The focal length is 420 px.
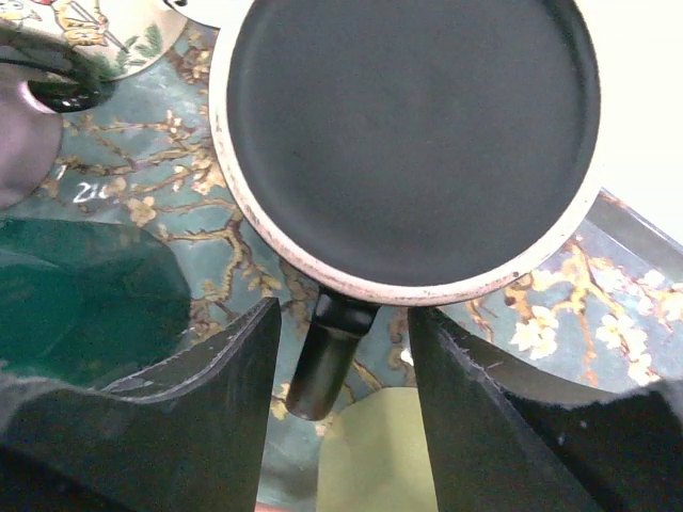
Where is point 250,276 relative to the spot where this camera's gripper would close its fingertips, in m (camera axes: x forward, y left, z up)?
(0.064, 0.048, 0.008)

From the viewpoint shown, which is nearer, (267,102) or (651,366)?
(267,102)

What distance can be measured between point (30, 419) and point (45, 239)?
13.1cm

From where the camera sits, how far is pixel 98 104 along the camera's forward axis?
20.0cm

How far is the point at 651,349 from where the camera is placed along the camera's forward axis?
0.707ft

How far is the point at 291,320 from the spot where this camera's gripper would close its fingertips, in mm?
71

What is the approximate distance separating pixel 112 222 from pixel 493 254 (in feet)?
0.631

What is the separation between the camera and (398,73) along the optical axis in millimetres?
102

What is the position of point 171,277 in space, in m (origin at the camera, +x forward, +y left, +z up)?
(0.202, 0.085, -0.009)

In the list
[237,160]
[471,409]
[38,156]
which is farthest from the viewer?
[38,156]

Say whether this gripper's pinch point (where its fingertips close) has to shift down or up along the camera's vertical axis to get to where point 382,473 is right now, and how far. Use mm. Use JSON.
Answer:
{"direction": "down", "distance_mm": 53}

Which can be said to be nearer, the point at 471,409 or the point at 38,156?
the point at 471,409

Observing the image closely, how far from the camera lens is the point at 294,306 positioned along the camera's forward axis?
214mm

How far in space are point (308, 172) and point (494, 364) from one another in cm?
6.1

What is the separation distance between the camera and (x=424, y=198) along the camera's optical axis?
0.102 metres

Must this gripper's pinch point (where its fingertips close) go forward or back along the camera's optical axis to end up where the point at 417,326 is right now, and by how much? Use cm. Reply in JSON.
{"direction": "back", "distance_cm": 2.3}

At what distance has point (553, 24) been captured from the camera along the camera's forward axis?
0.336ft

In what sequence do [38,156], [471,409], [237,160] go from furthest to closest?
[38,156]
[237,160]
[471,409]

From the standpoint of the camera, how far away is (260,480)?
0.214 metres

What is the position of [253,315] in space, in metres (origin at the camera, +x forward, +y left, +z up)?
(0.121, 0.027, -0.016)

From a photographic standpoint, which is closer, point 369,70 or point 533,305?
point 369,70

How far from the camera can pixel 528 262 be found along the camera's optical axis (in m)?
0.101

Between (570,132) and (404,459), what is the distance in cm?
11.1

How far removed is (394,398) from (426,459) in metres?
0.055

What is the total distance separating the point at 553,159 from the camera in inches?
3.99

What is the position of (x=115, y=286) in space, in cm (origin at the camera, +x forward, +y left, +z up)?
(15.7, 8.7, -1.1)

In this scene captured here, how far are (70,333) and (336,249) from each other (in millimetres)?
91
